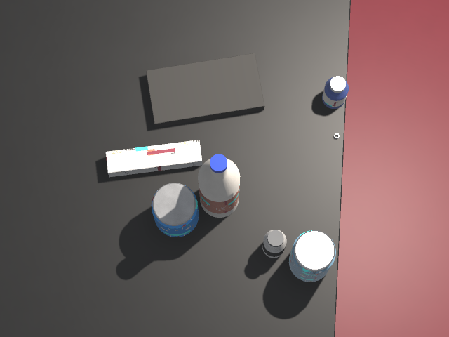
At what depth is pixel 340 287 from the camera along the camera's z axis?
121.29 inches

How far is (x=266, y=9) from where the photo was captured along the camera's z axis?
2387 millimetres

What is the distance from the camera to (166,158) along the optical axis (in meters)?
2.279

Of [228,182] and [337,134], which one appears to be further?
[337,134]

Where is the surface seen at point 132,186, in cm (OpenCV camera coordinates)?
(-17.9, 3.5, 230.4)

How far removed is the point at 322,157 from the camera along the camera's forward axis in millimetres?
2317

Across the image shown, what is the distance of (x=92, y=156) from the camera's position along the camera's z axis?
91.24 inches

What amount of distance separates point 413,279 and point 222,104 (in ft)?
3.316

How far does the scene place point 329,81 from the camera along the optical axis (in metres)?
2.276

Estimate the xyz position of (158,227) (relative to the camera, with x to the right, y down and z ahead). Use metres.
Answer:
(-0.125, 0.112, 2.250)

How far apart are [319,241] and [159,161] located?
0.360m

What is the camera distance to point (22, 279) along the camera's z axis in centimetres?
226.2

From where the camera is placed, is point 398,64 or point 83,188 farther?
point 398,64

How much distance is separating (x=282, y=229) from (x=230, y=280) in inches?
5.54

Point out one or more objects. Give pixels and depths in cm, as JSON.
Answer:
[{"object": "bottle", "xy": [219, 186], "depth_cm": 207.9}]

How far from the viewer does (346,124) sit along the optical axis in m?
3.181

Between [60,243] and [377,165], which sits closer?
[60,243]

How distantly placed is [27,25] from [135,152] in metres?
0.356
